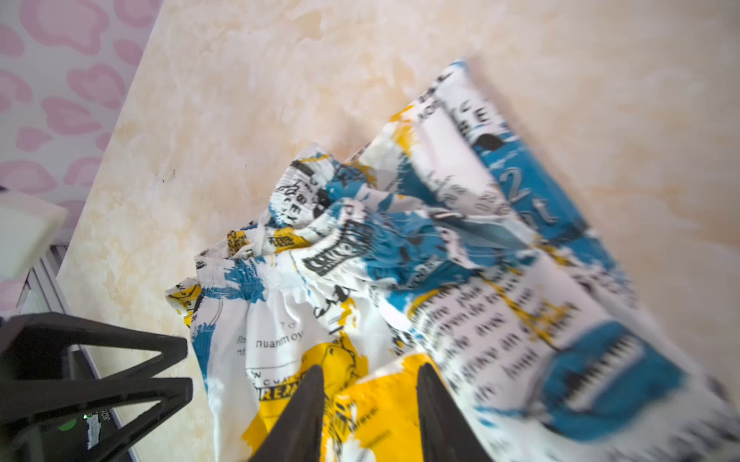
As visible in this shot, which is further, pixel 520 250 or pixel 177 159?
pixel 177 159

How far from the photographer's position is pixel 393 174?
0.608 ft

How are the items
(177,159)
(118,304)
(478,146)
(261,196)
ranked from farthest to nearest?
(118,304), (177,159), (261,196), (478,146)

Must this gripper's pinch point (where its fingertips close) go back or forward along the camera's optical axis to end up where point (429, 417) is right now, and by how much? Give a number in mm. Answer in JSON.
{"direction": "back", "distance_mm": 20}

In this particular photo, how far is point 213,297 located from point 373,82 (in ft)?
0.658

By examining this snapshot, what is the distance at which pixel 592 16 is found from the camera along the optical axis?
0.504ft

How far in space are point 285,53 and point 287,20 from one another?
0.101ft

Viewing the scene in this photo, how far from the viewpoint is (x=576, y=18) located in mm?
157

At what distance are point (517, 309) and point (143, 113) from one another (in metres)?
0.468

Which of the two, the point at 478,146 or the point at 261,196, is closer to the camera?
the point at 478,146

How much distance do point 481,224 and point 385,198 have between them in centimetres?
6.1

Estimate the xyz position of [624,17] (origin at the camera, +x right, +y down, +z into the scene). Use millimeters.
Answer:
(146, -113, 148)

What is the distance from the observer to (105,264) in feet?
1.183

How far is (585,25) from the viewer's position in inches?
6.09

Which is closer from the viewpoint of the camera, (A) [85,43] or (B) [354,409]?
(B) [354,409]

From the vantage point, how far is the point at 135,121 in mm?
352

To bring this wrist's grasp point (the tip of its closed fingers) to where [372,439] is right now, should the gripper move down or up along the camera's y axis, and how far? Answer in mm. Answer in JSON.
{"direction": "down", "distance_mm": 56}

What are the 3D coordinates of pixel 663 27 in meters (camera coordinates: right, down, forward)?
(0.161, -0.103, 0.141)

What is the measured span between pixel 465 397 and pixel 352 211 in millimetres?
98

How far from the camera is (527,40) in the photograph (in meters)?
0.167

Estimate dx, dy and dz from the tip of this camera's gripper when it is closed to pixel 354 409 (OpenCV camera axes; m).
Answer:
(-0.006, 0.045, 0.052)

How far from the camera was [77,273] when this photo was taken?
39.1 cm

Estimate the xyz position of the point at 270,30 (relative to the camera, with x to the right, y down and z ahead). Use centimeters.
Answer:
(-9.8, -18.7, 26.0)

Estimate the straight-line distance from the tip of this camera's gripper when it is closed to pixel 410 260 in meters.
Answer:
0.063

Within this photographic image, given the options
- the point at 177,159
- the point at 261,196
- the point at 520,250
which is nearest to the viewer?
the point at 520,250

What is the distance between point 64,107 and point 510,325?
61.6 cm

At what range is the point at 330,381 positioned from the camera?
16.4 cm
